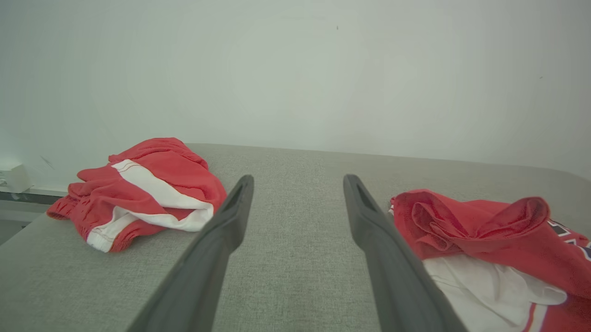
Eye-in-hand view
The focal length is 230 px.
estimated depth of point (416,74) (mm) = 552
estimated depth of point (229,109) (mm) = 590
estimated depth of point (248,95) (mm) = 575
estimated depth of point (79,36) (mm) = 507
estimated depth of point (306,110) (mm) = 593
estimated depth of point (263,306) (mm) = 184
